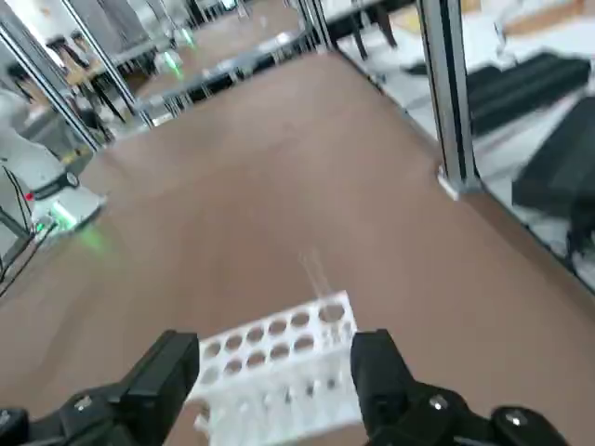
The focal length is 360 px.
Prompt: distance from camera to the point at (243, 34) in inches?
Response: about 108 in

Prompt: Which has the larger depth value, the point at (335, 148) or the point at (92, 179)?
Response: the point at (92, 179)

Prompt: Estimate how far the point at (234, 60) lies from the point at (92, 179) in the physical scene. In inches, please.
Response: about 47 in

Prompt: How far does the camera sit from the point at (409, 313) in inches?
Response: about 19 in

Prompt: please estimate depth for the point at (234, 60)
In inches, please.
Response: about 86 in

